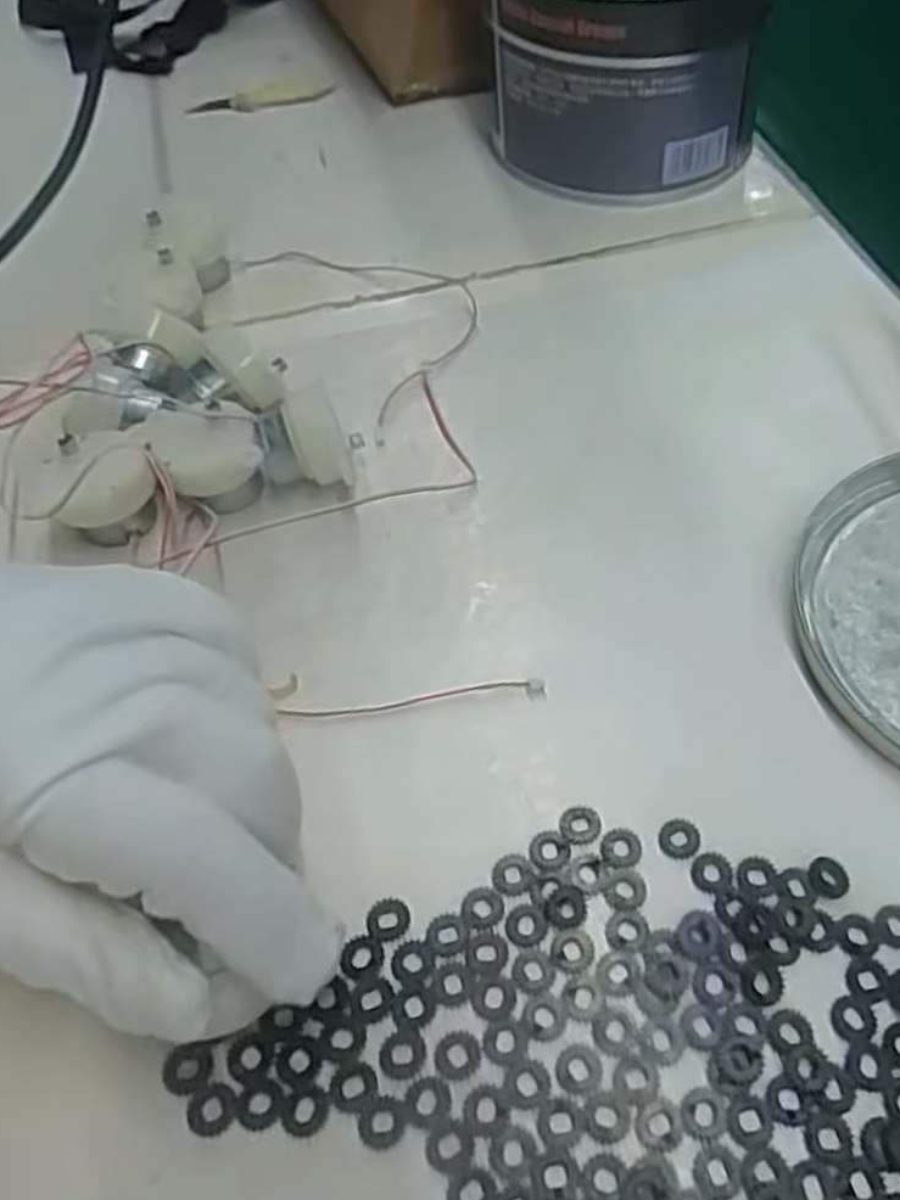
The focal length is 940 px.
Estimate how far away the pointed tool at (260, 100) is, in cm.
48.4
